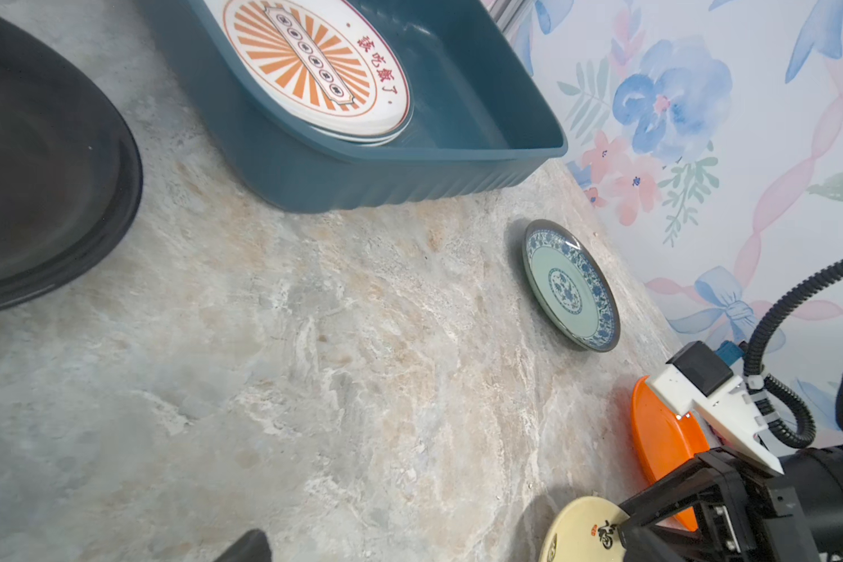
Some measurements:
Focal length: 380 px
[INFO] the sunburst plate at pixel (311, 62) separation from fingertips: 12.7 in
